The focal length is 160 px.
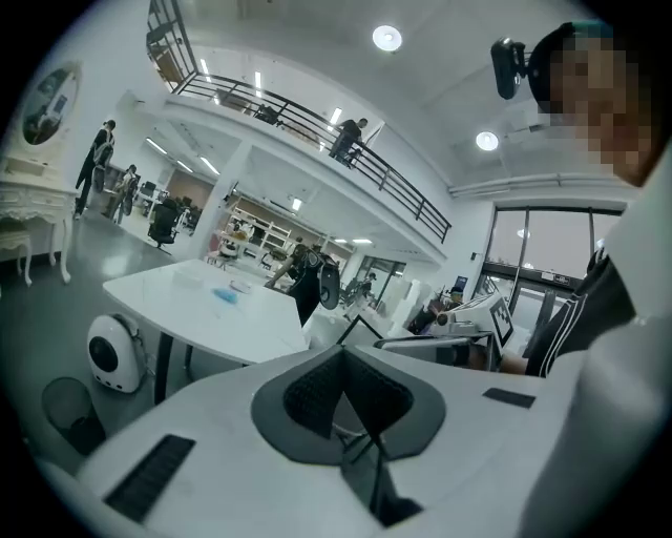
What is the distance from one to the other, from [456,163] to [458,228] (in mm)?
2094

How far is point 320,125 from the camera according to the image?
265.9cm

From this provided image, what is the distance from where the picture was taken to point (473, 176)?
375.1 centimetres

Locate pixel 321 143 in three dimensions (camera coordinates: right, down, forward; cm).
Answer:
(-37.6, -262.0, 278.7)

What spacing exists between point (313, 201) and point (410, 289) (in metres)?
3.826

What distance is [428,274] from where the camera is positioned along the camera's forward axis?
14.365 ft

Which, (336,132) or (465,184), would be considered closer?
(336,132)

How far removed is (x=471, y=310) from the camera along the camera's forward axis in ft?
0.539

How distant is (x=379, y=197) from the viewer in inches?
119.94

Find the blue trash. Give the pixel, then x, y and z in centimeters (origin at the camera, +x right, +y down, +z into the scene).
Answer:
(226, 296), at (-48.1, 11.7, 58.4)

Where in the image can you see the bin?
(71, 411)

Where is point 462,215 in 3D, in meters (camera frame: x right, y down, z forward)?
(3.697, -1.609, 3.963)

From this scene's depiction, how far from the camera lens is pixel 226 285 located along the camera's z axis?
0.715 meters

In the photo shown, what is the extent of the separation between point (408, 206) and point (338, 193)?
6.107 feet

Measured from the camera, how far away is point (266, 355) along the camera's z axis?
40.7cm

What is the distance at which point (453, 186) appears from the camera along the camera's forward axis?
413.8 cm

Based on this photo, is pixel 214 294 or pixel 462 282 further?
pixel 462 282

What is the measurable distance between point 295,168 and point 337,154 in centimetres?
91.9

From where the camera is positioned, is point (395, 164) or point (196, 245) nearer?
point (196, 245)
